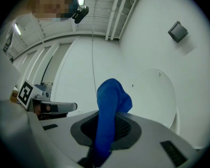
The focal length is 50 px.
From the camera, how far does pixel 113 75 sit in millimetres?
1077

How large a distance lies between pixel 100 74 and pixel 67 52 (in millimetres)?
1112

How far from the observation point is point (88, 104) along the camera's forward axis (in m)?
0.830

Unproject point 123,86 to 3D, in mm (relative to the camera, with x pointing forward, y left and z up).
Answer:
(1022, -377, -60)

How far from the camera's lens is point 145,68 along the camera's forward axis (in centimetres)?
62.3

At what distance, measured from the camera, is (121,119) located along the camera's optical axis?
69 mm

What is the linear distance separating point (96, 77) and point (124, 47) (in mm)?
1110

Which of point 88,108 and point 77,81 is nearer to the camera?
point 88,108

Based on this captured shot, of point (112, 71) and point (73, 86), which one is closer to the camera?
point (73, 86)

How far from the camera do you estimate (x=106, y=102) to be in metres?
0.088

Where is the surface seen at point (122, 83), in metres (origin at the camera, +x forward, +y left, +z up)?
(1.039, -0.353, 0.004)

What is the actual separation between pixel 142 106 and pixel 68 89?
1.091 meters

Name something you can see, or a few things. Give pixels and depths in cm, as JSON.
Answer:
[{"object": "lid", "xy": [154, 96], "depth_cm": 25.2}, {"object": "cloth", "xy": [110, 99], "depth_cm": 9.1}]

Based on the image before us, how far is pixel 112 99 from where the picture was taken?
0.092 meters

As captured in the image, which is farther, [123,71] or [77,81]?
[123,71]

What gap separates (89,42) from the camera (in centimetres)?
136.1

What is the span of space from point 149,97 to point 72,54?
1651 millimetres

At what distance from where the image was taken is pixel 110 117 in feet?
0.258
